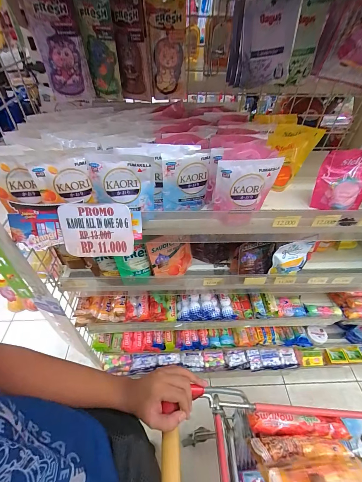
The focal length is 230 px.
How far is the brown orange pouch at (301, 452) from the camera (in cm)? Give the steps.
Endpoints: (252, 451), (350, 451)
Actual span: about 18.9 cm
Span in the image = 350 - 252 = 98 px
Distance = focal length * actual span / span in the image = 230 * 18.9 / 98 = 44.4 cm
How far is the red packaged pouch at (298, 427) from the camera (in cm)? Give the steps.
Endpoints: (248, 422), (347, 429)
Actual span: about 20.4 cm
Span in the image = sqrt((347 - 248)^2 + (429 - 422)^2) = 99 px
Distance = focal length * actual span / span in the image = 230 * 20.4 / 99 = 47.4 cm
